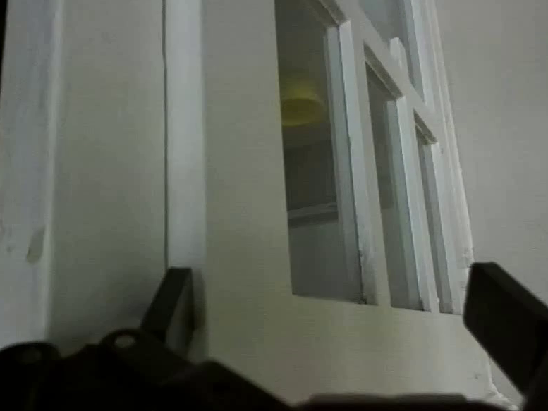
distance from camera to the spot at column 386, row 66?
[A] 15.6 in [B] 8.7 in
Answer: [A]
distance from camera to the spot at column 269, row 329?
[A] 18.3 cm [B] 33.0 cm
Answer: [A]
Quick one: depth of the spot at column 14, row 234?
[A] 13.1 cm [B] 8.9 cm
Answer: [A]
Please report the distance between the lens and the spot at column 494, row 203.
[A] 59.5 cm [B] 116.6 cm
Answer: [A]
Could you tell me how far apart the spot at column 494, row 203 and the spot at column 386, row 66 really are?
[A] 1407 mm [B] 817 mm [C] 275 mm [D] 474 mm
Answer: [C]
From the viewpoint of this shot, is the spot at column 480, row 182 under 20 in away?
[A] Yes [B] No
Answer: [B]
